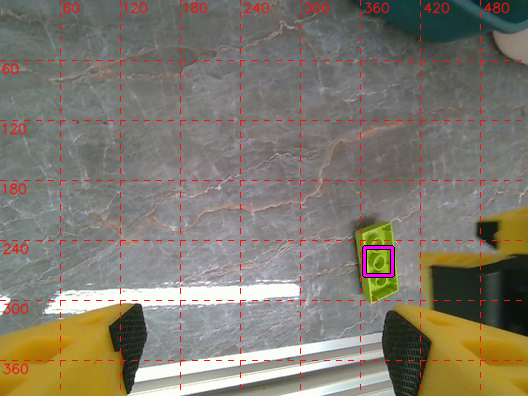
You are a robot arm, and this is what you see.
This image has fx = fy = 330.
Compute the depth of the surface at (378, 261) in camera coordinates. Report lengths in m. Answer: Maybe 0.279 m.
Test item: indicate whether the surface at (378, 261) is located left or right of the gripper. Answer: Right, judging by the image.
